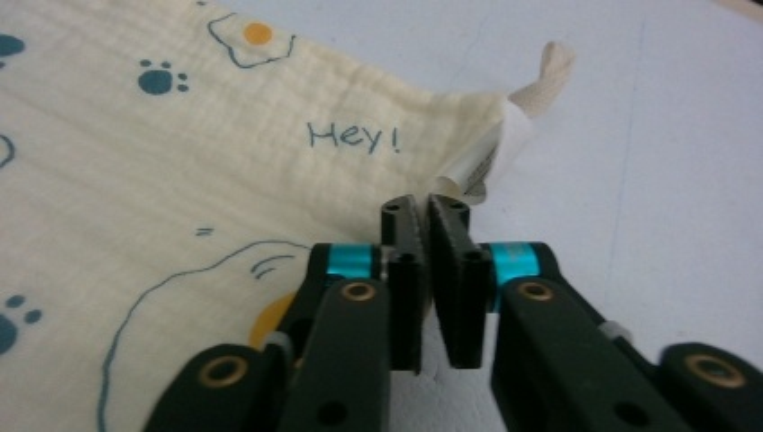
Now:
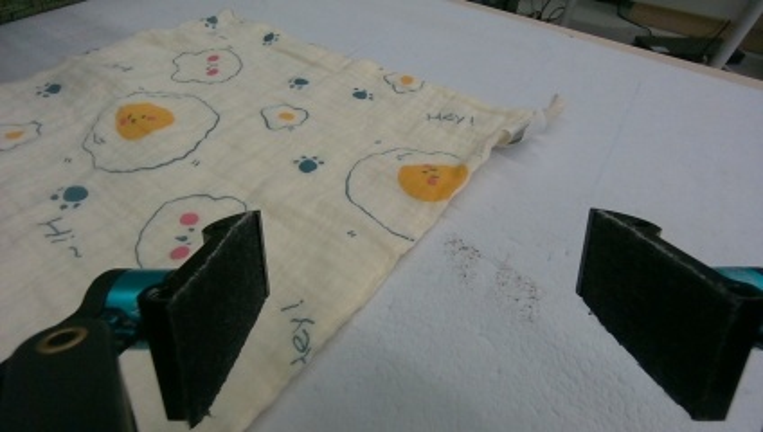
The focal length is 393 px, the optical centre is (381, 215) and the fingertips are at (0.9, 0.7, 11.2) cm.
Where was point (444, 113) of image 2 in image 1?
[342, 126]
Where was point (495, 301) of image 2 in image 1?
out of view
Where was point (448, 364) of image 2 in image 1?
out of view
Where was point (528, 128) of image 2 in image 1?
[498, 152]
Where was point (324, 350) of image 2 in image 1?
out of view
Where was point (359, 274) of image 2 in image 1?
out of view
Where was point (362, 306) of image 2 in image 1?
out of view
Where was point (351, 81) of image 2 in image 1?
[134, 42]
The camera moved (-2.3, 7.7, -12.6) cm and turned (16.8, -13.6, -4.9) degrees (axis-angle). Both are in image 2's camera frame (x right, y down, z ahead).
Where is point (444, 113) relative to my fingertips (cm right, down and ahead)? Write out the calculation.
In image 1: (342, 126)
Lens distortion: small
Without the rotation = (342, 126) rotated by (-16.8, 13.6, 4.9) degrees = (439, 244)
Shift in y = 244 - 113 = 131 px
Pixels from centre = 244 - 215 = 29 px
Depth = (focal length * move down - pixels from centre * move ahead) / shift = (393 * 7.7 - 29 * (-12.6)) / 131 = (3026.1 - (-365.4)) / 131 = 3391.5 / 131 = 25.9 cm
Right of the camera = (x - centre x) * depth / focal length = (444 - 381) * 25.9 / 393 = 4.2 cm
Down from the camera = (y - centre y) * depth / focal length = (113 - 215) * 25.9 / 393 = -6.7 cm
From the fingertips = (right, down, depth) - fingertips = (4.2, -6.7, 25.9) - (0.9, 0.7, 11.2) = (3.3, -7.4, 14.7) cm
Between the fingers? no
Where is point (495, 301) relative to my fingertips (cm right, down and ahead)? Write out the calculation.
In image 1: out of view, so can't triangulate
Depth by eye: about 16.7 cm
Right of the camera = (x - centre x) * depth / focal length = (495 - 381) * 16.7 / 393 = 4.8 cm
Down from the camera = (y - centre y) * depth / focal length = (301 - 215) * 16.7 / 393 = 3.7 cm
From the fingertips = (right, down, depth) - fingertips = (4.8, 3.7, 16.7) - (0.9, 0.7, 11.2) = (3.9, 3.0, 5.5) cm
Between the fingers? no
